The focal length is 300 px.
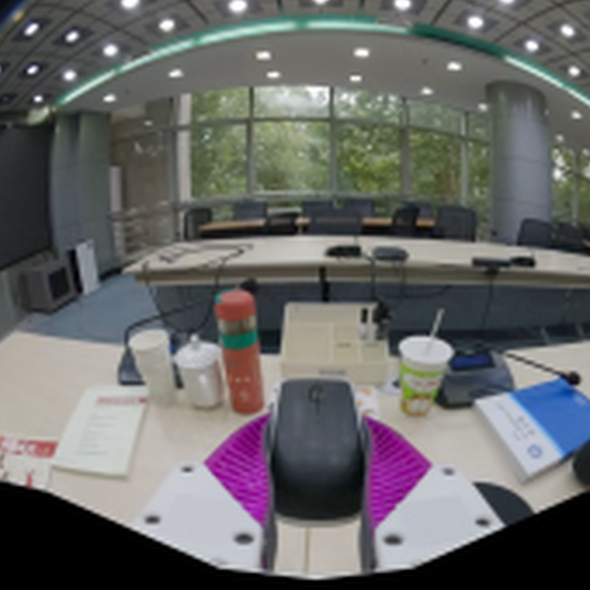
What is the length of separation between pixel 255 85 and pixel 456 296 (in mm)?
4344

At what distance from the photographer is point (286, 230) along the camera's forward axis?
288.1 centimetres

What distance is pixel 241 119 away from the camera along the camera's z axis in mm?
4615

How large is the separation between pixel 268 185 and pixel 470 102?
3927mm

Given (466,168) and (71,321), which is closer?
(71,321)

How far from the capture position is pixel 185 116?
4553mm

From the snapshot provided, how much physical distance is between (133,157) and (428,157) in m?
5.466

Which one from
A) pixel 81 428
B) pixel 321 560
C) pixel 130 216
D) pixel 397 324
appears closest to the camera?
pixel 321 560

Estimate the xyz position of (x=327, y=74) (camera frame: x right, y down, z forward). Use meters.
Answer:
(0.416, -3.247, 3.568)

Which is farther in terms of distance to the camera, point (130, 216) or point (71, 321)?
point (130, 216)

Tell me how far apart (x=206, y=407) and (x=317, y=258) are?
125.7 centimetres

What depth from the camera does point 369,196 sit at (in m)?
5.140

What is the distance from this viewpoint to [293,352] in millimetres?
635

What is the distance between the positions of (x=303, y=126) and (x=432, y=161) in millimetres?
2428

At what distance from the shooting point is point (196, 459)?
419 millimetres

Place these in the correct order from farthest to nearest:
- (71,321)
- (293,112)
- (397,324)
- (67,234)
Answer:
1. (293,112)
2. (67,234)
3. (71,321)
4. (397,324)

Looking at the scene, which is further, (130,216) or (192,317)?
(130,216)

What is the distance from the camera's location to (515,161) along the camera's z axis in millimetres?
2923

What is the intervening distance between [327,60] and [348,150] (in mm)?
1930

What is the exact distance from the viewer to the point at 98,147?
12.922 ft

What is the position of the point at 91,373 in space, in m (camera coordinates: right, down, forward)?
(-0.537, 0.197, 0.642)

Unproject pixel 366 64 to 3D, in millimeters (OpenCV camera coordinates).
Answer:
(886, -3135, 3118)

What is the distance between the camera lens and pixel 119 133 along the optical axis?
4378mm
